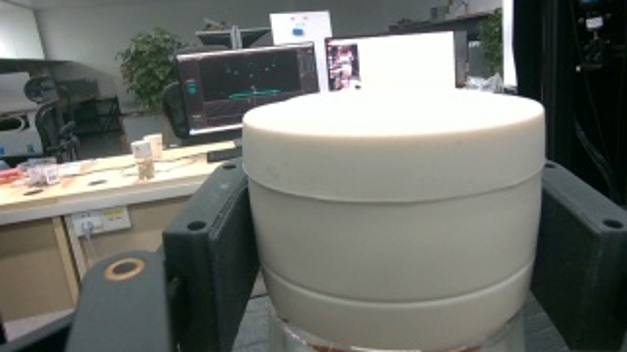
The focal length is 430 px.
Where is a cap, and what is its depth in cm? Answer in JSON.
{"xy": [391, 194], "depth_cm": 6.0}
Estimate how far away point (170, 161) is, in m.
1.67
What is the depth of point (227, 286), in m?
0.07
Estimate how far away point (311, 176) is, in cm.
6.3
